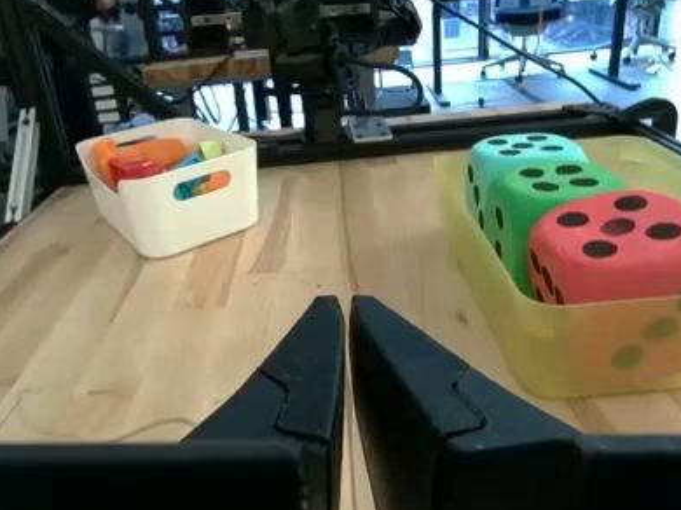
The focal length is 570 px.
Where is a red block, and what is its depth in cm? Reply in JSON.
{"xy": [624, 245], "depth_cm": 29.0}
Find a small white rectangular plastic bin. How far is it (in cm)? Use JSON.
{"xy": [166, 226], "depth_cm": 51.3}
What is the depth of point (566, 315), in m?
0.281
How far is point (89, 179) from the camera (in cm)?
60.2
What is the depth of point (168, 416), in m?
0.335
